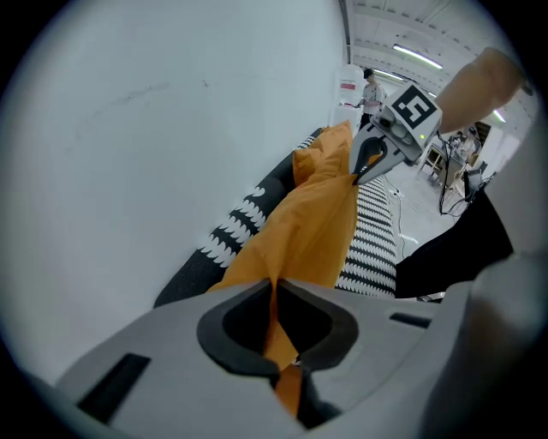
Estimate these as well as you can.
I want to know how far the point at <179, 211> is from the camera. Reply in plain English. The depth of the point at <179, 211> is 20.6 centimeters.
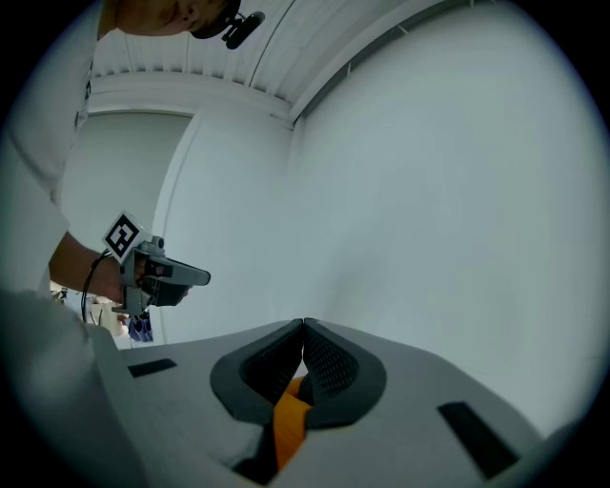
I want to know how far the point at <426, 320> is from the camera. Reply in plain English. The depth of the point at <426, 320> is 34.0 centimeters.
